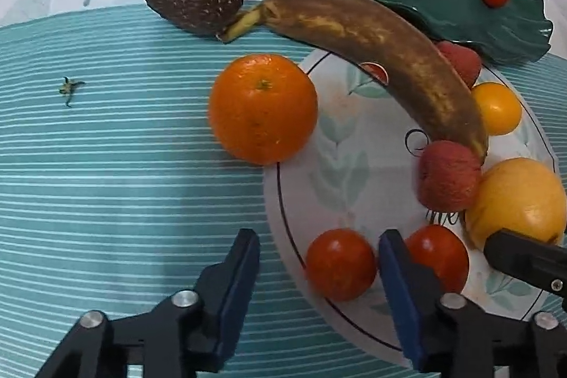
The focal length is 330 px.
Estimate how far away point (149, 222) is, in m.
0.12
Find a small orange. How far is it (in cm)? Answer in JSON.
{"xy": [261, 104], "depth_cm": 11.8}
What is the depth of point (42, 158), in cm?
12.0
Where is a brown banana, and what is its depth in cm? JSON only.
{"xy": [337, 21], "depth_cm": 15.3}
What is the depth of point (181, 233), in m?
0.13
